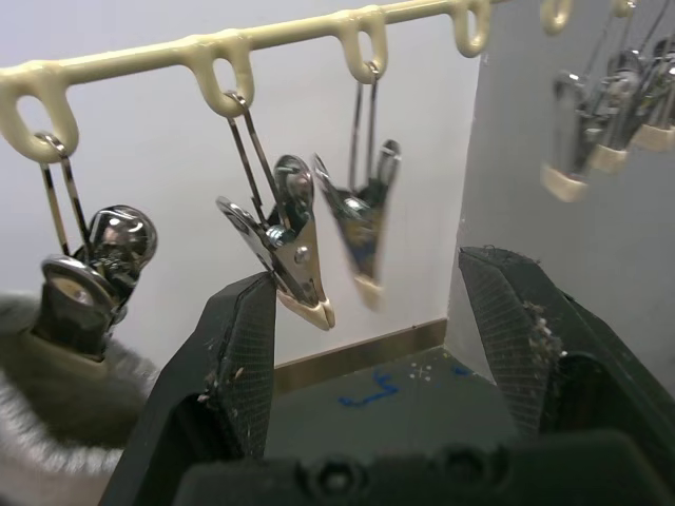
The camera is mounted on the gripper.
Of point (461, 139) and point (478, 480), which is a longer way from the camera? Tell me briefly.
Answer:
Farther: point (461, 139)
how far between point (609, 439) and point (516, 263)
Tell me briefly.
Answer:
Roughly 4 centimeters.
how far away is point (523, 314) from the camera in this shot
Tell me briefly.
Answer:
7 centimeters or so.
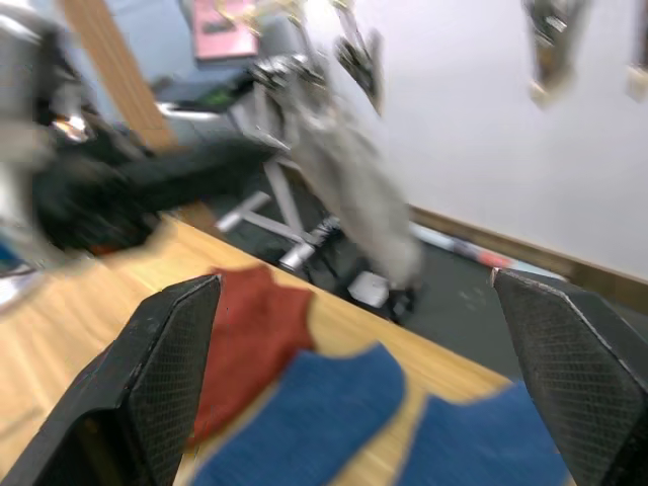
Of point (593, 381) and point (34, 302), which is a longer way from the camera? Tell me briefly.
Answer:
Farther: point (34, 302)
how far between point (34, 302) and point (368, 398)
Tell me briefly.
Answer:
Roughly 45 centimeters.
how far away is point (158, 423) from the camera in this shot
Tell me briefly.
Answer:
7 centimeters or so.
